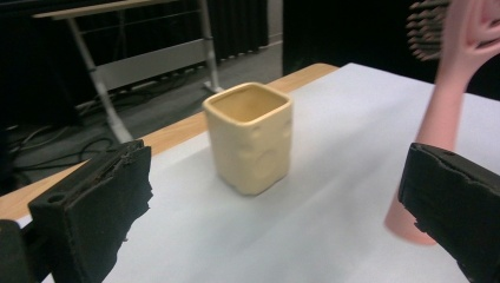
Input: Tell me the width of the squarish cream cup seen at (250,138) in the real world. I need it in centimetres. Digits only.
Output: 9.9
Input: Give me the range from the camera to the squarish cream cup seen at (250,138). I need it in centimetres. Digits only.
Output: 26.2
